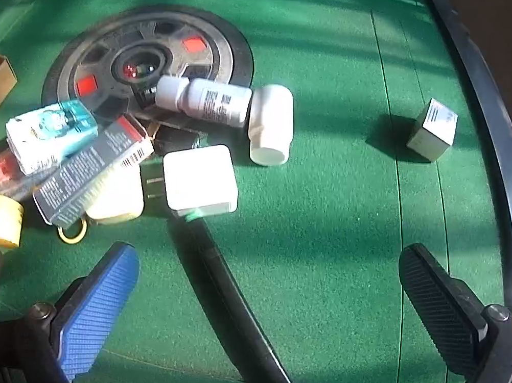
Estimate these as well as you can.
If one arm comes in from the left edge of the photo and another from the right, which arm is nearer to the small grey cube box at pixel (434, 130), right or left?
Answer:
right
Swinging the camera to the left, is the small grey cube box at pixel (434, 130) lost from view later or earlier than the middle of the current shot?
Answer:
earlier
